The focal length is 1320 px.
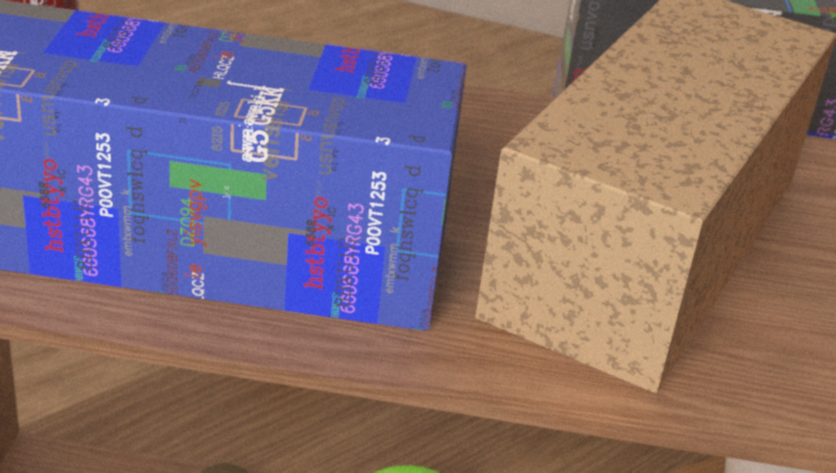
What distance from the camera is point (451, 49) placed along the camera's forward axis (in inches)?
118.54

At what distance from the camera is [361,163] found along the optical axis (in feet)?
1.44

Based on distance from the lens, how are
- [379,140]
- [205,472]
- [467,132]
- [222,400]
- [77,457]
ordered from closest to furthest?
[379,140], [467,132], [205,472], [77,457], [222,400]

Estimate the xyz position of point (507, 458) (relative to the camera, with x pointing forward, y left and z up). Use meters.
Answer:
(0.840, -0.057, -0.142)

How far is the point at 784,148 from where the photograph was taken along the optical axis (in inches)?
20.66

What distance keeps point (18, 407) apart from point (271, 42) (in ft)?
5.18

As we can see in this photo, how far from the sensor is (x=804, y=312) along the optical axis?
50.8 centimetres

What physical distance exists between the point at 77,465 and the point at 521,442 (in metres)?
0.28

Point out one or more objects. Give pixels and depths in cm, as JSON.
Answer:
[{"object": "box", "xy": [650, 184], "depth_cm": 43.2}]

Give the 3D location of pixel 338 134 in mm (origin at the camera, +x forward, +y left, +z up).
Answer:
(435, 26, 34)

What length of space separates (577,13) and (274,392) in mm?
317

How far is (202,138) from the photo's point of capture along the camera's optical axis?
0.44 metres

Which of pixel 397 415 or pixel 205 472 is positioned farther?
pixel 397 415

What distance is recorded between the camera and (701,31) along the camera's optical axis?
1.748 ft

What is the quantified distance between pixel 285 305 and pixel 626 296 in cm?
12.2

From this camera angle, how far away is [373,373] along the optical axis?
1.492ft

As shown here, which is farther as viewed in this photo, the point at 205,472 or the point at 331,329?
the point at 205,472

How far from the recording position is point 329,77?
0.47m
